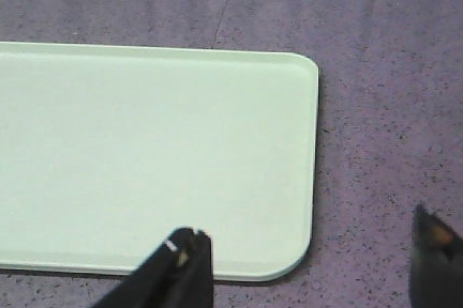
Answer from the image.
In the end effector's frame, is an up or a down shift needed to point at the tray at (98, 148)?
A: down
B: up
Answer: A
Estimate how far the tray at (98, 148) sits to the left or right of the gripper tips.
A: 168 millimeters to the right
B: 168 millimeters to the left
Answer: B
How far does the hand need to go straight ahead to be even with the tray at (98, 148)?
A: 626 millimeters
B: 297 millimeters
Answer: B
